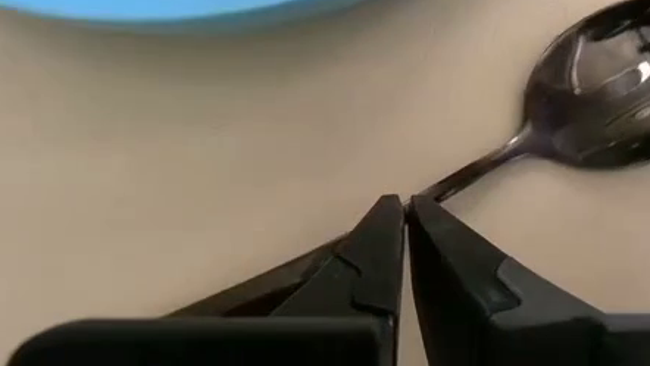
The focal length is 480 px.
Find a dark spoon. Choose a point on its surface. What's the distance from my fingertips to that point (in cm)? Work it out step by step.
Where the fingertips would meet: pixel (417, 224), depth ~ 10.9 cm
Dark spoon: pixel (643, 53), depth ~ 12.4 cm
Forward = object depth - fingertip depth = 12.4 - 10.9 = 1.5 cm
Right of the fingertips ~ 6.1 cm
Down from the fingertips ~ -4.2 cm
Total distance = sqrt(forward**2 + right**2 + down**2) = sqrt(1.5**2 + 6.1**2 + (-4.2)**2) = 7.6 cm
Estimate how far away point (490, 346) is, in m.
0.06
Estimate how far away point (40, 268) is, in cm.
12.9
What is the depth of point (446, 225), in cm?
8.8
